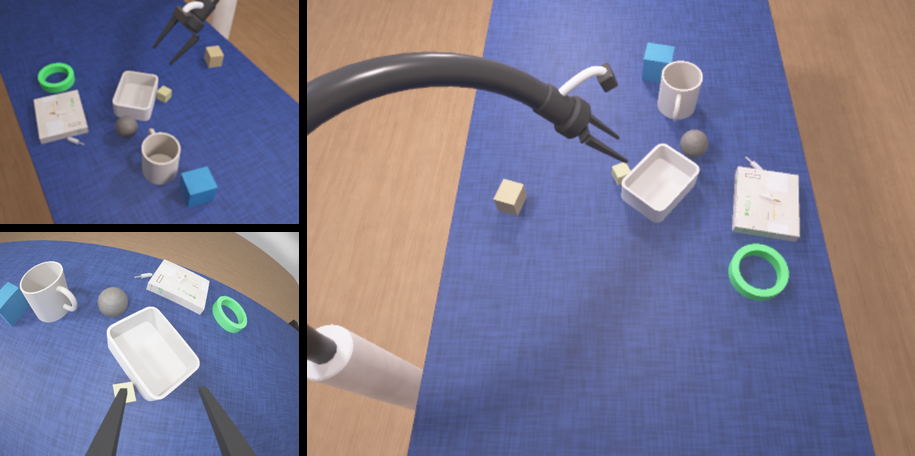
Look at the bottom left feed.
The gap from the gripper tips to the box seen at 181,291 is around 269 mm.
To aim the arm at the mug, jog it 176 mm to the left and 80 mm up.
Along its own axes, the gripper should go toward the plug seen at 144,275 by 26 mm to the left and 116 mm up.
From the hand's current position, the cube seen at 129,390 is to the left.
